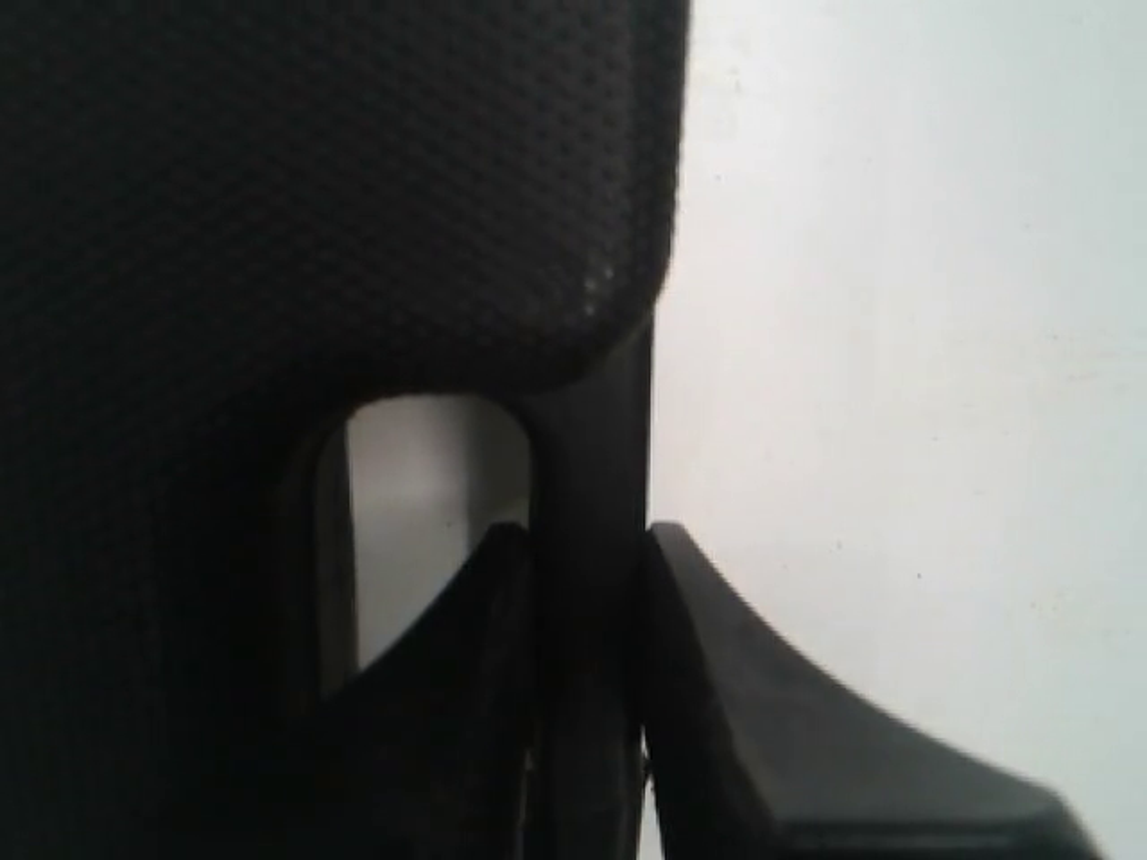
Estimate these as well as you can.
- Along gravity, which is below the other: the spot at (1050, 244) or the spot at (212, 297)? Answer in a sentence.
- Of the spot at (1050, 244) and the spot at (212, 297), the spot at (1050, 244) is lower.
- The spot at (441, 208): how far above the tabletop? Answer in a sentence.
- Measured up from the tabletop, the spot at (441, 208) is at 2.0 inches.
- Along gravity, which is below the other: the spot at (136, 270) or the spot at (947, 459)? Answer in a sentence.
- Of the spot at (136, 270) and the spot at (947, 459), the spot at (947, 459) is lower.
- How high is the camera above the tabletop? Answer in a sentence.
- The lens's height over the tabletop is 5.1 inches.
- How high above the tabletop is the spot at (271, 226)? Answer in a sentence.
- The spot at (271, 226) is 2.0 inches above the tabletop.
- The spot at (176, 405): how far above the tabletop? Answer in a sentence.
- Measured up from the tabletop, the spot at (176, 405) is at 1.9 inches.
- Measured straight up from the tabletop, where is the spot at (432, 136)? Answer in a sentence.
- Measured up from the tabletop, the spot at (432, 136) is at 2.0 inches.
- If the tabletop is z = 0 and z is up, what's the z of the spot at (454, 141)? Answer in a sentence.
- Relative to the tabletop, the height of the spot at (454, 141) is 2.0 inches.
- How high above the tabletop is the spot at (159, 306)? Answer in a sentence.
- Relative to the tabletop, the height of the spot at (159, 306) is 1.9 inches.
